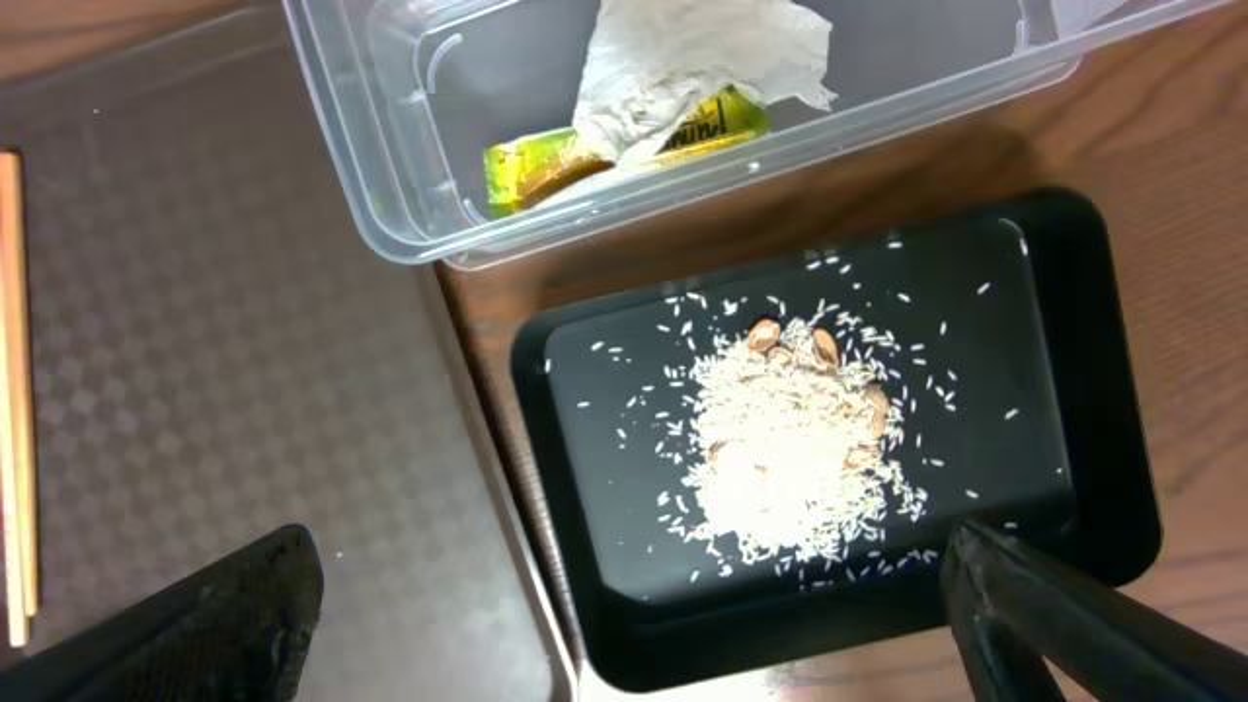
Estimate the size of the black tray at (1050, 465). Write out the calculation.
Actual size ≈ 28.0 cm
Opposite edges: (551, 516), (1129, 376)
Size in pixels = √((1129 − 551)² + (516 − 376)²) = 595 px
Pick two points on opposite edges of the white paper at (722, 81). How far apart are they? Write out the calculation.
Actual size ≈ 11.3 cm
Opposite edges: (582, 81), (821, 81)
Size in pixels = 821 − 582 = 239 px
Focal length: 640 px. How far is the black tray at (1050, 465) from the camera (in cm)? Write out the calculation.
Distance from the camera = focal length × actual size ÷ size in pixels = 640 × 28.0 ÷ 595 = 30.1 cm
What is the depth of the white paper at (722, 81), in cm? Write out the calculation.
Distance from the camera = focal length × actual size ÷ size in pixels = 640 × 11.3 ÷ 239 = 30.3 cm
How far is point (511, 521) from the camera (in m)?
0.330
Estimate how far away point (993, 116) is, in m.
0.312
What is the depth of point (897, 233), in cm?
31.2
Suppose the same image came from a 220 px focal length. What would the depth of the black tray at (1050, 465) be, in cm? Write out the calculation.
Distance from the camera = focal length × actual size ÷ size in pixels = 220 × 28.0 ÷ 595 = 10.4 cm
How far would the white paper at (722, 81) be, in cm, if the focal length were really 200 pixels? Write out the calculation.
Distance from the camera = focal length × actual size ÷ size in pixels = 200 × 11.3 ÷ 239 = 9.5 cm
